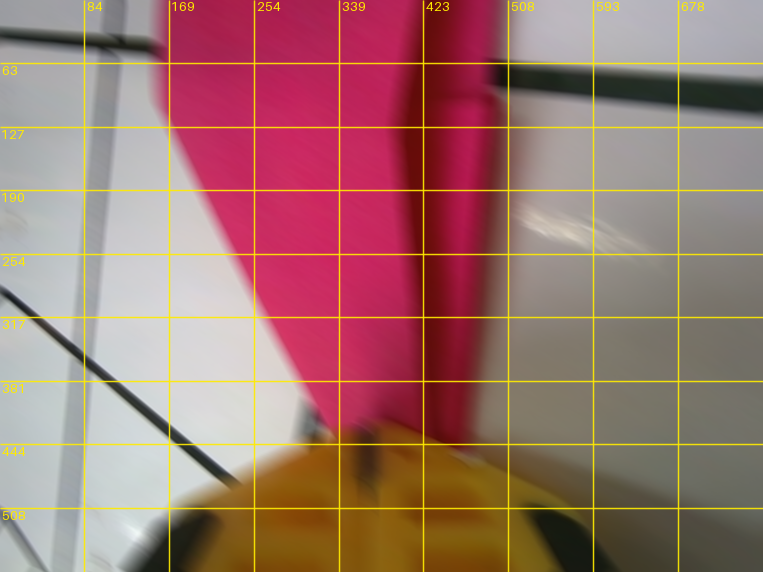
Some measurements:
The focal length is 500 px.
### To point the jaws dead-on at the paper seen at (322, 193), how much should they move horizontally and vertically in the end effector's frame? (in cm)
The offset is 0.9 cm left and 4.4 cm up.

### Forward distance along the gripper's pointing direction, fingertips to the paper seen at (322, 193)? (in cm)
That'd be 2.3 cm.

